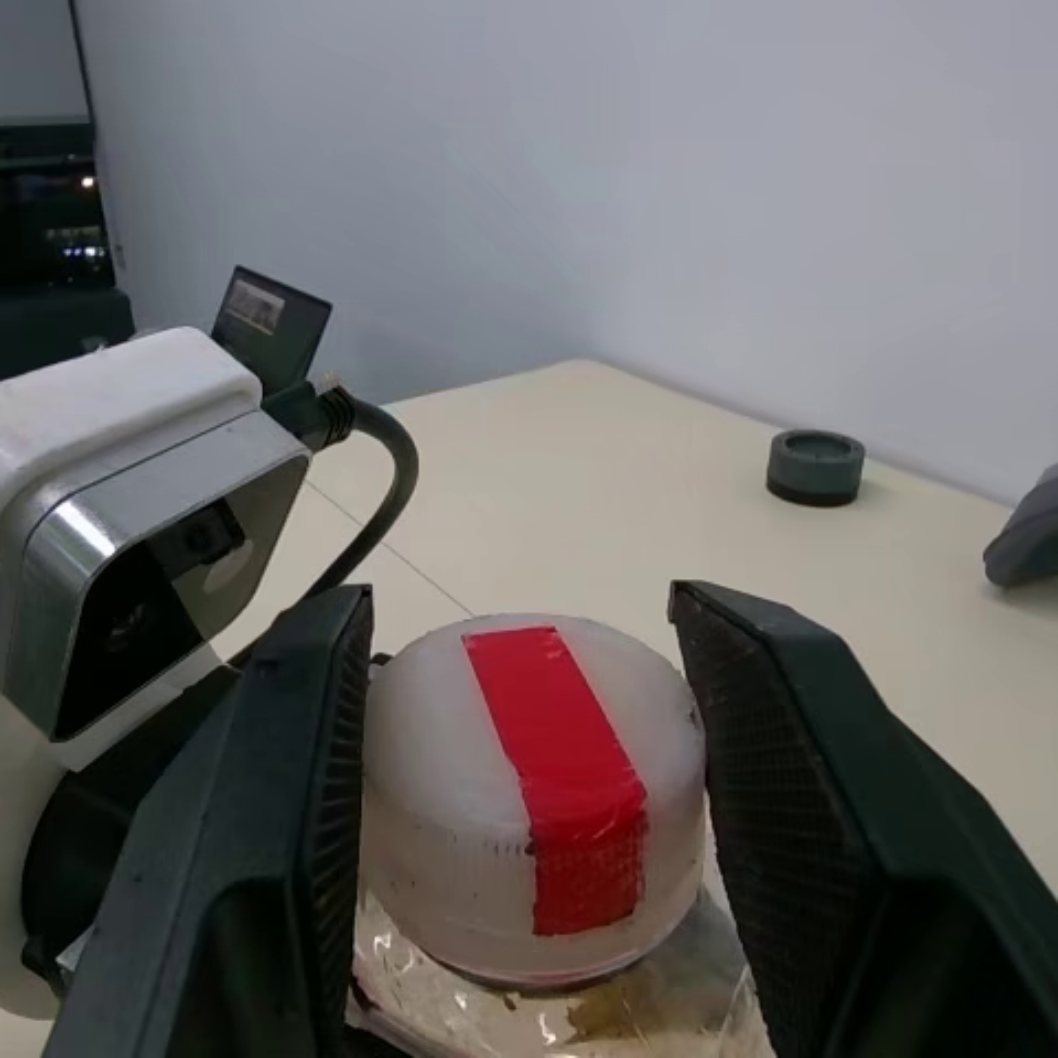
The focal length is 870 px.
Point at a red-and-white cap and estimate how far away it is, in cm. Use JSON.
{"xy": [534, 816], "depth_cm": 8.1}
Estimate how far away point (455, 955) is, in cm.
8.8
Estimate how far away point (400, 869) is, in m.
0.09
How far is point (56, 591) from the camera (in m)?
0.10
